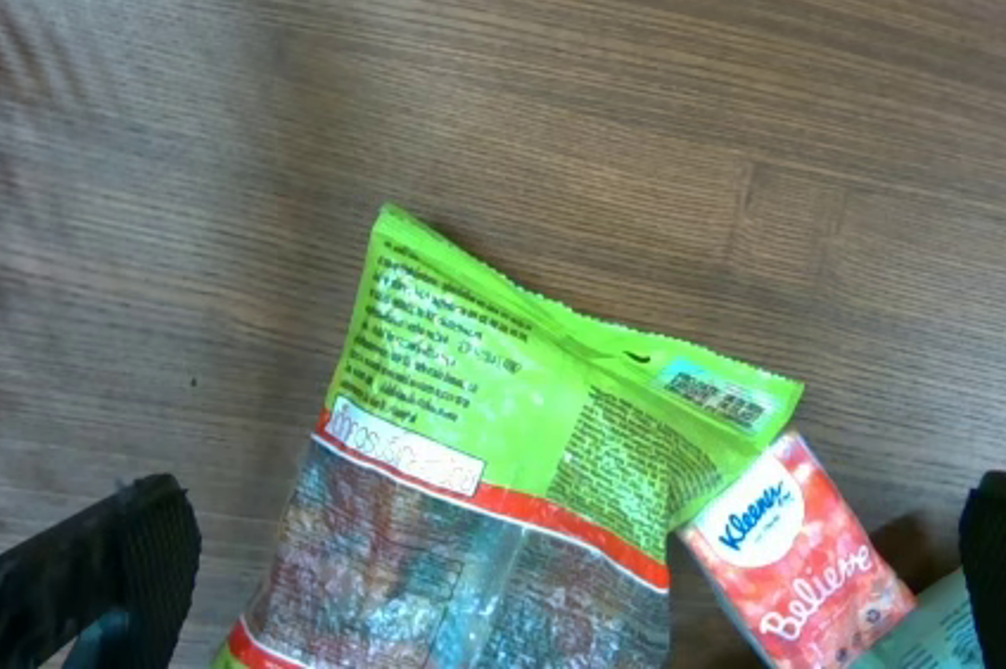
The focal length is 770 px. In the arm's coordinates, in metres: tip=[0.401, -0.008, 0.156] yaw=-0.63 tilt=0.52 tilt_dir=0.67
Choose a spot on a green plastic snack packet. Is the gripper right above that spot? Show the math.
Green plastic snack packet: pixel (530, 435)
Where the gripper would land: (512, 378)
Error right in the image ≈ 0.006 m
Error up in the image ≈ -0.017 m
Image right, in the arm's axes = (cos(yaw), sin(yaw)) = (cos(-0.63), sin(-0.63)) = (0.808, -0.589)
Image up, in the arm's axes = (-sin(yaw), cos(yaw)) = (0.589, 0.808)
Move = error right × image right + error up × image up = 0.006 × (0.808, -0.589) + (-0.017) × (0.589, 0.808) = (-0.005, -0.017) m
New position = tip + move = (0.401, -0.008) + (-0.005, -0.017) = (0.396, -0.025) m
Distance to move = √((-0.005)² + (-0.017)²) = 0.018 m
Lined up (within 0.02 m)? 0.018 < 0.02, so yes
